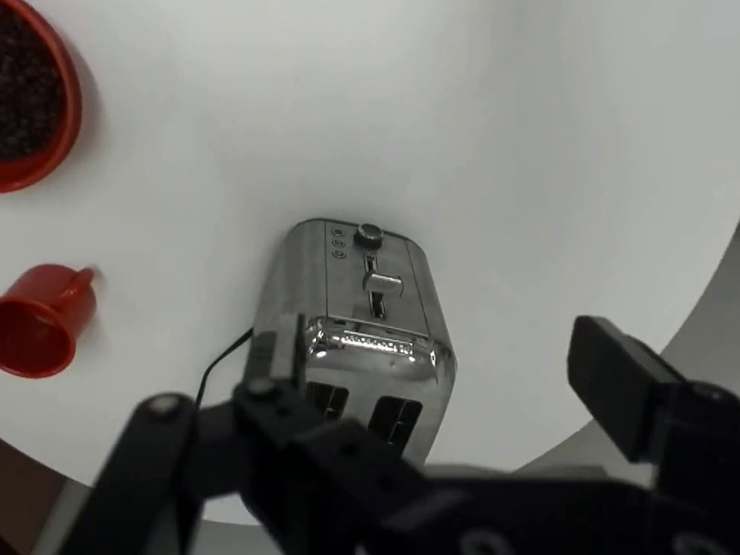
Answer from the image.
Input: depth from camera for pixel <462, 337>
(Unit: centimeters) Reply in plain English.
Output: Relative to the camera, pixel <462, 337> sits at a depth of 63.5 cm.
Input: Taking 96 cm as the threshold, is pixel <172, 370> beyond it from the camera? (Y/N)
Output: N
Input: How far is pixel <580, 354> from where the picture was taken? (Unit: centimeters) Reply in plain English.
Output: In camera coordinates, pixel <580, 354> has a depth of 16.6 cm.
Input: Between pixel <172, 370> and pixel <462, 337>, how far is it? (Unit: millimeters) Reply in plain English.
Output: Measured in 3D, the distance from pixel <462, 337> to pixel <172, 370> is 328 mm.
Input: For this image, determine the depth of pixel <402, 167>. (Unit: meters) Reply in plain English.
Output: The range from the camera to pixel <402, 167> is 0.540 m.
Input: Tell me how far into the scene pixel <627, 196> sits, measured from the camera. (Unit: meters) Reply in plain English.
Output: Seen from the camera, pixel <627, 196> lies at a depth of 0.572 m.
